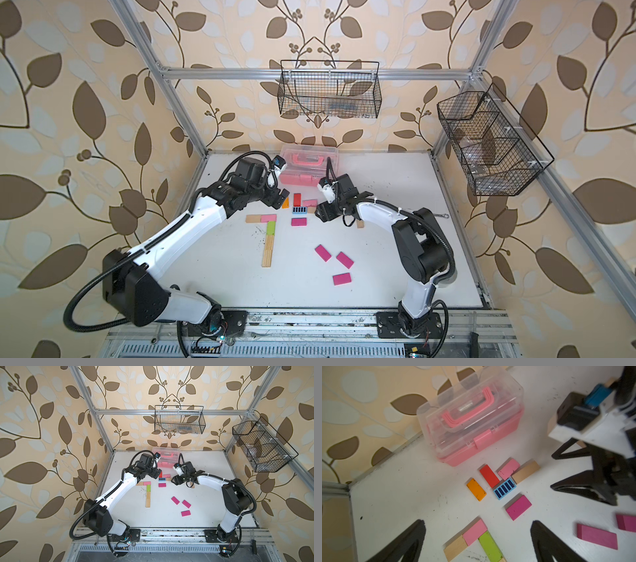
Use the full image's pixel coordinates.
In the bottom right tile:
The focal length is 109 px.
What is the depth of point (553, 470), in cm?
29.1
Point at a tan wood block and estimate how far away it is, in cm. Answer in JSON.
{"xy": [525, 472], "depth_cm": 29.1}
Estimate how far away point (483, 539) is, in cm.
26.3
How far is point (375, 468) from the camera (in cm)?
42.9
